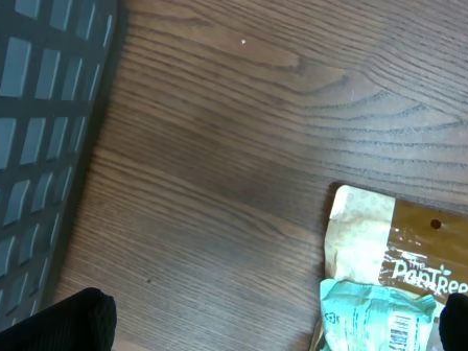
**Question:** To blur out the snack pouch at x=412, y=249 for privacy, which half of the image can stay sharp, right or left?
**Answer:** left

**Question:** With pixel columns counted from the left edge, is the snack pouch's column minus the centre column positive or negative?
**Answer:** positive

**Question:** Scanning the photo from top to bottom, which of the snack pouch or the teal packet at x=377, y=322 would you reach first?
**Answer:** the snack pouch

